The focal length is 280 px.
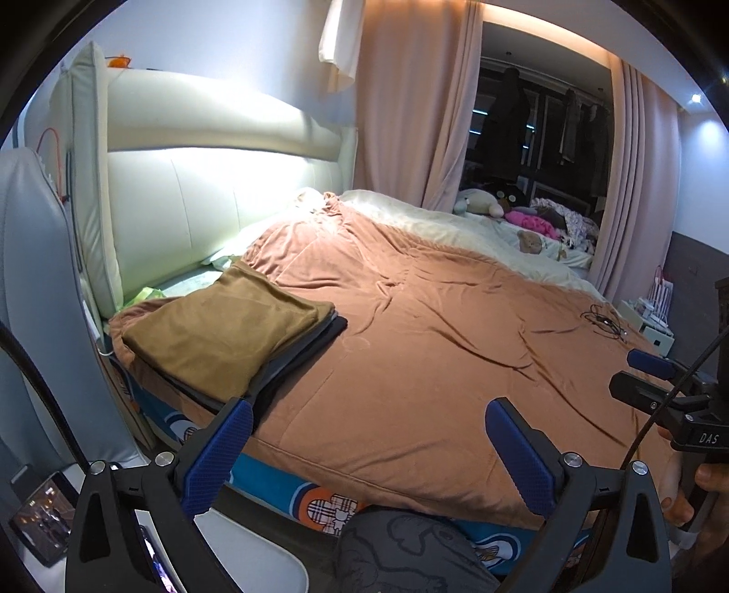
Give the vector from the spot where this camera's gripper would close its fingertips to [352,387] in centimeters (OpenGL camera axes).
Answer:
(-2.1, -8.3, -30.8)

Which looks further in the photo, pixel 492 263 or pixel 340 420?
pixel 492 263

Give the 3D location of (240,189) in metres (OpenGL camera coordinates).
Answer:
(-0.443, 0.441, -0.847)

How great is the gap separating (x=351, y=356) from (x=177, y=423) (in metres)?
0.35

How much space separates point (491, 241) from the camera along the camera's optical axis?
1320 millimetres

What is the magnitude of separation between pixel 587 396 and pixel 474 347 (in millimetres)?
316

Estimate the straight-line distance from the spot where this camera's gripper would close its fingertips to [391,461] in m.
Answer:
0.25

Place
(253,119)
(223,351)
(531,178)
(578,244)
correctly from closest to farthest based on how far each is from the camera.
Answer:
(223,351) < (253,119) < (578,244) < (531,178)

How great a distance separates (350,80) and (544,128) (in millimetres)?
1935

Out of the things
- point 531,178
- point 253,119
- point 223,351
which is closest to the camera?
point 223,351

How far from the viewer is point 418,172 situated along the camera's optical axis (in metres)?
1.62

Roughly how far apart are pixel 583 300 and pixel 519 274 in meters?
0.36

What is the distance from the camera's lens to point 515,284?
107.8cm

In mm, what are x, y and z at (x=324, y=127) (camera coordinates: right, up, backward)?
(-239, 1062, -1334)

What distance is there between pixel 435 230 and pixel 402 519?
1.19 metres

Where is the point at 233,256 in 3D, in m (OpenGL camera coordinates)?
(-0.403, 0.175, -0.773)

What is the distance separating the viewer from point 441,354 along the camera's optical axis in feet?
1.89

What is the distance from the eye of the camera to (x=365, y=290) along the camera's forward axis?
810 mm

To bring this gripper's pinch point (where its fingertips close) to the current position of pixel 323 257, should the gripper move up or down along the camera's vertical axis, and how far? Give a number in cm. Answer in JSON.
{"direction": "up", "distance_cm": 20.6}

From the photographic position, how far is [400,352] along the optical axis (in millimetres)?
556

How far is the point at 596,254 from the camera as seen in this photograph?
144.6cm

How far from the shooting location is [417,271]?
1.06 metres

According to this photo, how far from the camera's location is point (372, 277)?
89.9 centimetres

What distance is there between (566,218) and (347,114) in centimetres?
174.7

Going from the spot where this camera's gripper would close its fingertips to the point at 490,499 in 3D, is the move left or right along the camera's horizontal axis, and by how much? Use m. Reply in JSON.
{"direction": "right", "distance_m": 0.165}

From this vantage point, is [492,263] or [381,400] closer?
[381,400]

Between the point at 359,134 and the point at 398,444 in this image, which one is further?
the point at 359,134
